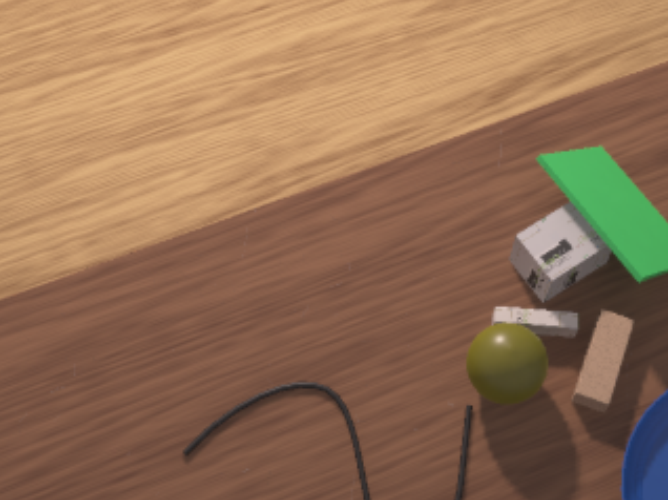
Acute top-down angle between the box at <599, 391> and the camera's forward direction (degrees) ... 24 deg
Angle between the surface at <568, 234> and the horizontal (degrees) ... 0 deg
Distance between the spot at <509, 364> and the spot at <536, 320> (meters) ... 0.08 metres
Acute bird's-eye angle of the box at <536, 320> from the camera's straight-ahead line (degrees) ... 82 deg
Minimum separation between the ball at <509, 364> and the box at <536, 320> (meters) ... 0.01 metres
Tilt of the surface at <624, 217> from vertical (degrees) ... 53 deg
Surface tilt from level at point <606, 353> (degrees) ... 0 deg
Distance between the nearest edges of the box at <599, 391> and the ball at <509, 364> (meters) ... 0.03 metres
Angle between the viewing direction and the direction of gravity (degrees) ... 25 deg
